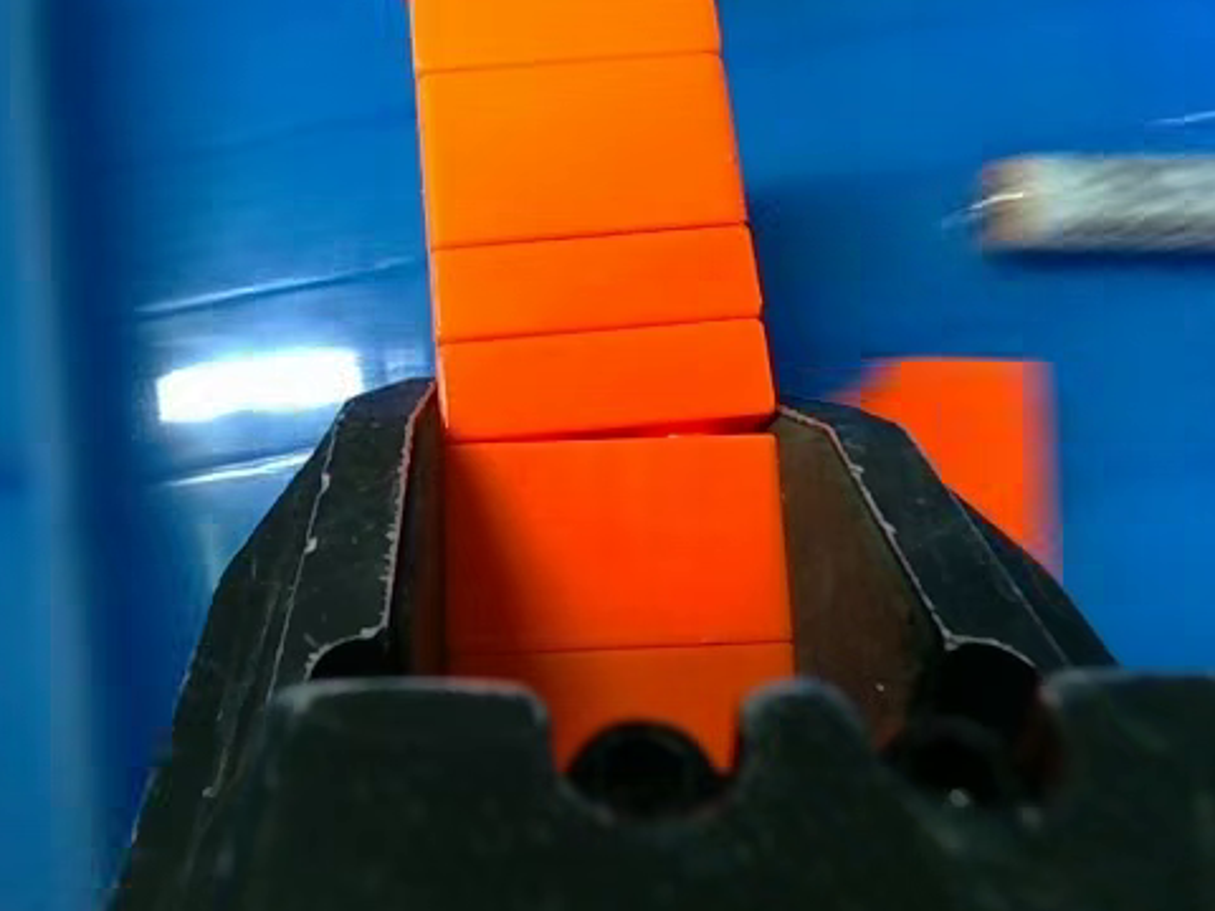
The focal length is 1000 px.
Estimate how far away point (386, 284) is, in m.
0.151
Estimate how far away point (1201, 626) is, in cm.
13.7
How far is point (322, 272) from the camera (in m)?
0.152
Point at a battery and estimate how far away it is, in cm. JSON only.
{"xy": [1046, 201], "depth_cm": 13.8}
